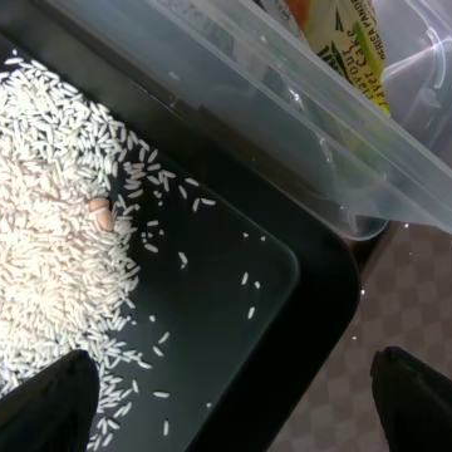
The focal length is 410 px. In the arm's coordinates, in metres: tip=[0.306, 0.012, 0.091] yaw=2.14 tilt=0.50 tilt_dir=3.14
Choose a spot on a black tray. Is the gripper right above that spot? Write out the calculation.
Black tray: at (241, 363)
Where the gripper would land: (169, 289)
Offset right in the picture ≈ 0.037 m
Offset up in the picture ≈ -0.039 m
Picture right, in the arm's axes = (cos(yaw), sin(yaw)) = (cos(2.14), sin(2.14)) = (-0.539, 0.842)
Picture up, in the arm's axes = (-sin(yaw), cos(yaw)) = (-0.842, -0.539)
Move = offset right × picture right + offset up × picture up = 0.037 × (-0.539, 0.842) + (-0.039) × (-0.842, -0.539) = (0.013, 0.052) m
New position = tip + move = (0.306, 0.012) + (0.013, 0.052) = (0.319, 0.064) m
Length of the move = √(0.013² + 0.052²) = 0.054 m
Lined up (within 0.02 m)? 0.054 ≥ 0.02, so no
